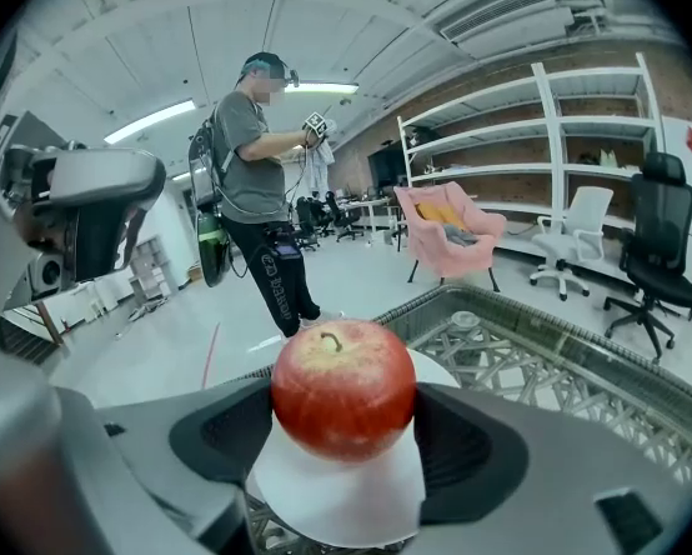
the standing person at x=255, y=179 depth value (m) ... 0.73
